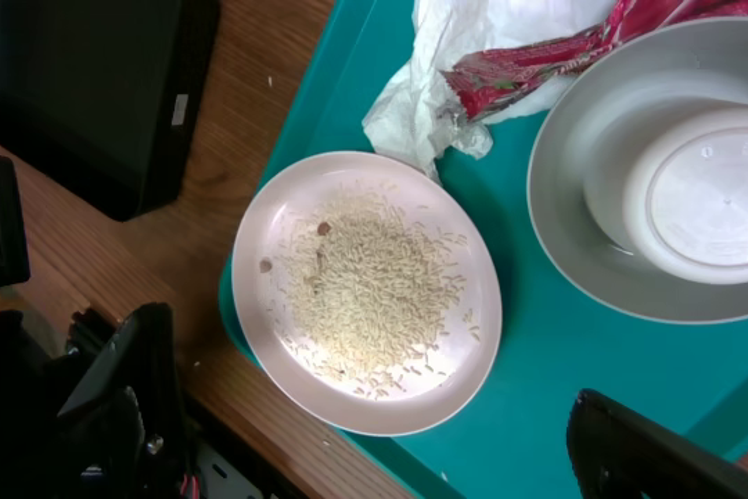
The plate at column 333, row 175 lies roughly 21 cm from the fingertips.
